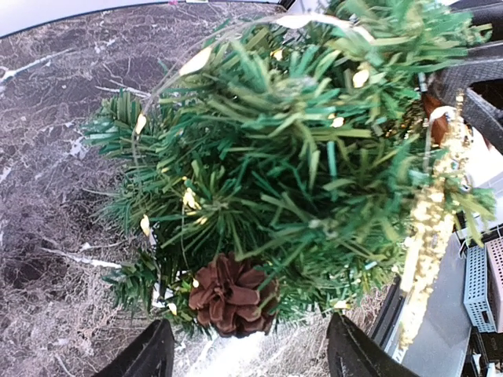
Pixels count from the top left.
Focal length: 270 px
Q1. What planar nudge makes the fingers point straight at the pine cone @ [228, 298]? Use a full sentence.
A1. You point straight at the pine cone @ [228, 298] after moving 0.009 m to the left and 0.004 m up.

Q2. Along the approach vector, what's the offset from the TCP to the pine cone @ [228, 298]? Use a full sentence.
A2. The remaining forward travel before the fingers are even with the pine cone @ [228, 298] is 0.014 m.

